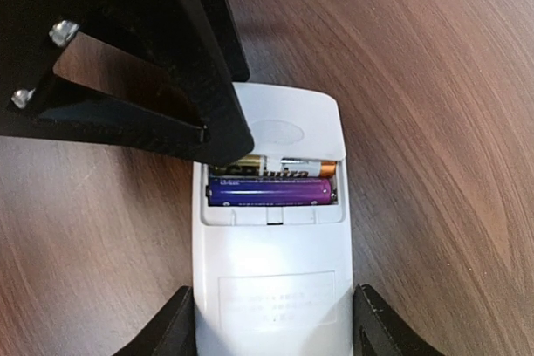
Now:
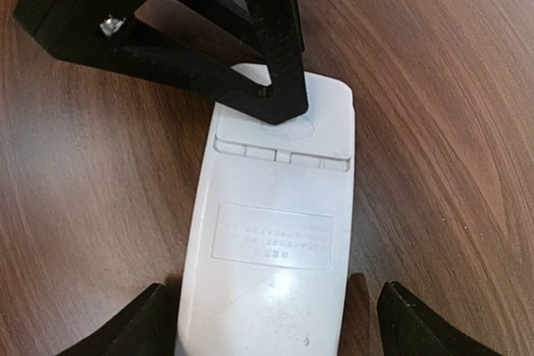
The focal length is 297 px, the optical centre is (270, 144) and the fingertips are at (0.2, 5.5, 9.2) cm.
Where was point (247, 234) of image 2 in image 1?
[251, 304]
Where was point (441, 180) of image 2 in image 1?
[447, 224]
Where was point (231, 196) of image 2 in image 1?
[229, 270]
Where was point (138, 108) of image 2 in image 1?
[130, 167]
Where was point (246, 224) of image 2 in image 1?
[249, 295]
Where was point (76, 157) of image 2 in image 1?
[71, 219]
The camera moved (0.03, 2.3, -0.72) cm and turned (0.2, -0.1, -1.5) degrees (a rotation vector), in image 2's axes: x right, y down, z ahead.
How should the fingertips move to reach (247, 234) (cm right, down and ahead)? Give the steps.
Match in image 1: (251, 304)
Lens distortion: too large to triangulate
Depth ≈ 8.9 cm
Right of the camera = (x - centre x) × depth / focal length = (247 - 270) × 8.9 / 297 = -0.7 cm
Down from the camera = (y - centre y) × depth / focal length = (234 - 144) × 8.9 / 297 = 2.7 cm
Offset = (right, down, depth) - fingertips = (-0.7, 2.7, 8.9) - (0.2, 5.5, 9.2) = (-0.9, -2.8, -0.3) cm
Between the fingers? no
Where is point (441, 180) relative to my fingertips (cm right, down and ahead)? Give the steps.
Match in image 1: (447, 224)
Lens distortion: too large to triangulate
Depth ≈ 12.5 cm
Right of the camera ≈ 8.2 cm
Down from the camera ≈ 1.7 cm
Offset = (right, down, depth) - fingertips = (8.2, 1.7, 12.5) - (0.2, 5.5, 9.2) = (8.0, -3.8, 3.3) cm
Between the fingers? no
